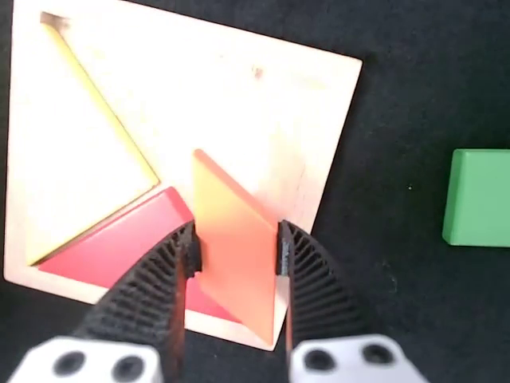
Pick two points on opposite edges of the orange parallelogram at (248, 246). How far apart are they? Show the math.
Real size ≈ 2.8 cm
Edges: (201, 247), (276, 246)
Size in the image = √((276 - 201)² + (247 - 246)²) = 75 px
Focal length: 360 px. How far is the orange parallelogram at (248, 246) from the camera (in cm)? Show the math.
Depth = focal length · real size / size in the image = 360 · 2.8 / 75 = 13.4 cm
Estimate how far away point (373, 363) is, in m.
0.074
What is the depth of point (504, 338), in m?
0.154
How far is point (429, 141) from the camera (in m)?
0.136
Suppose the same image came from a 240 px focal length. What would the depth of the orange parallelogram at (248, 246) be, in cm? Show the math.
Depth = focal length · real size / size in the image = 240 · 2.8 / 75 = 9.0 cm
